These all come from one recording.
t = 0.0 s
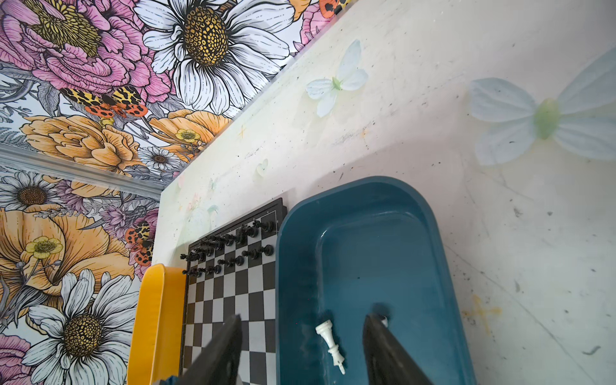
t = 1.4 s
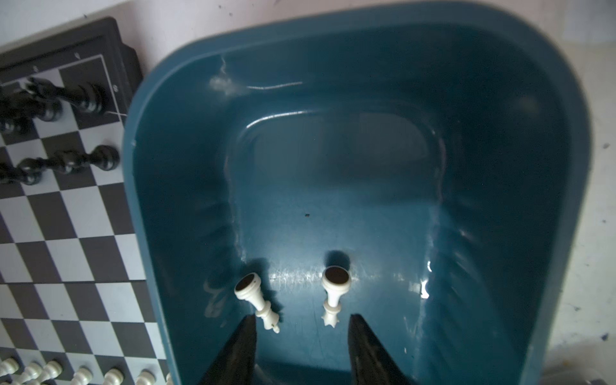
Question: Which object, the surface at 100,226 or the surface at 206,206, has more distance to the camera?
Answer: The surface at 100,226.

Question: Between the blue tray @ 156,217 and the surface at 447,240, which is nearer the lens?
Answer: The blue tray @ 156,217.

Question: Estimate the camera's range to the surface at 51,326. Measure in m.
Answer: 0.205 m.

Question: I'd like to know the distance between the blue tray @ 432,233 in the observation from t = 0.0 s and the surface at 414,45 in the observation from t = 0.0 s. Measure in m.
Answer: 0.236 m.

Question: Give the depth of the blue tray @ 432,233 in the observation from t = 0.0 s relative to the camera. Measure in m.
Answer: 0.151 m.

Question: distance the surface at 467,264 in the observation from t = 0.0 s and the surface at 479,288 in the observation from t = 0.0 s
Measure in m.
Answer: 0.019 m.

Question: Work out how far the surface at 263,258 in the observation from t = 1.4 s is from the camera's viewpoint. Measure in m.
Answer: 0.163 m.

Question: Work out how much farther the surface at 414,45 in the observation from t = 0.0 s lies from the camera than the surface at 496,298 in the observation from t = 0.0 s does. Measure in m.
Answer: 0.093 m.

